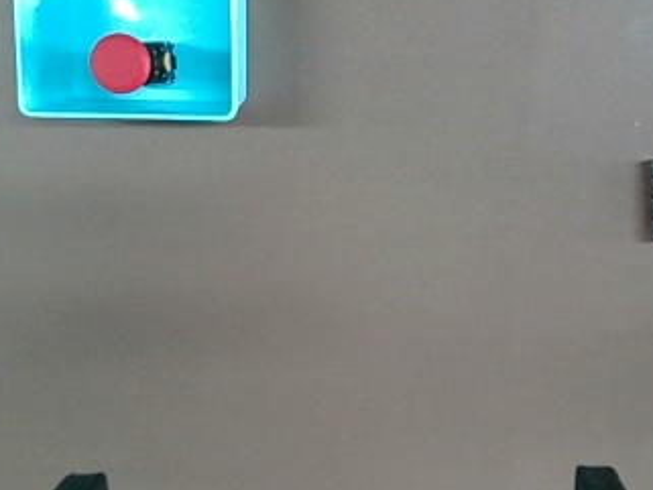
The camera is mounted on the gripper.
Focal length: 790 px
Q: How broad is the red button in millimetres?
A: About 39 mm.
